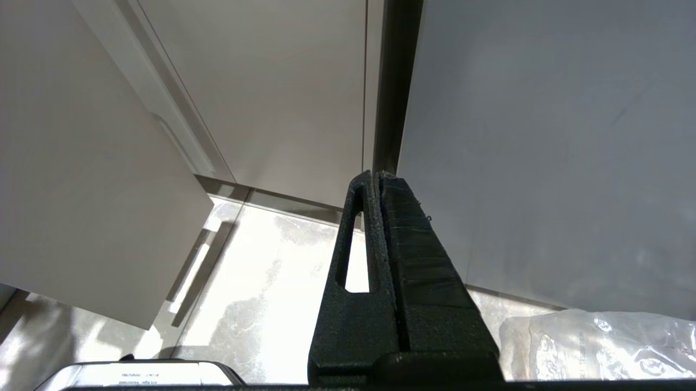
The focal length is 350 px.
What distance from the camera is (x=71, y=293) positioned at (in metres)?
0.501

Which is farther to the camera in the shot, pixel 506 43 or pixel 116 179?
pixel 116 179

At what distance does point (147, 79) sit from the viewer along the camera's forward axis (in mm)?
587

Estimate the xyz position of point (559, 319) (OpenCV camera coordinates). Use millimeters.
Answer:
(419, 240, 690)

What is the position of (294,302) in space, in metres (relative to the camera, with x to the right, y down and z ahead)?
(-0.124, 0.237, 0.796)

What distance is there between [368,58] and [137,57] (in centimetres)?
38.0

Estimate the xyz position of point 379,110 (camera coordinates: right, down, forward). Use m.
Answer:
(0.044, -0.129, 0.515)

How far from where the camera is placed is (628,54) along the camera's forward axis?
0.266 meters

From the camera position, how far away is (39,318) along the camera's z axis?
2.593 ft

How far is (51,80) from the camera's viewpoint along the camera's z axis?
0.403 m

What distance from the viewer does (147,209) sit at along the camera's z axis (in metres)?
0.610

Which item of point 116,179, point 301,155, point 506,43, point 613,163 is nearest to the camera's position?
point 506,43

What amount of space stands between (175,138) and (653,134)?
0.762 meters

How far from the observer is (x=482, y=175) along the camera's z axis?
43.1 centimetres

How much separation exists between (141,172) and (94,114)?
0.132m

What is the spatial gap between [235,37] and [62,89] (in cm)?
21.7

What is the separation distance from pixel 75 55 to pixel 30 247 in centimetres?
24.4

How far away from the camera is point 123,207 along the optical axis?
0.557 meters

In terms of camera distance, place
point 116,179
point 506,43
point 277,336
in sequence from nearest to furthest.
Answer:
point 506,43, point 116,179, point 277,336

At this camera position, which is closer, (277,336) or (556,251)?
(556,251)

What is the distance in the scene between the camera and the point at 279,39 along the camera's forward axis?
1.467ft

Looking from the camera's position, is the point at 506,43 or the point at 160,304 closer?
the point at 506,43

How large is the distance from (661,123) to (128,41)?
0.668 metres
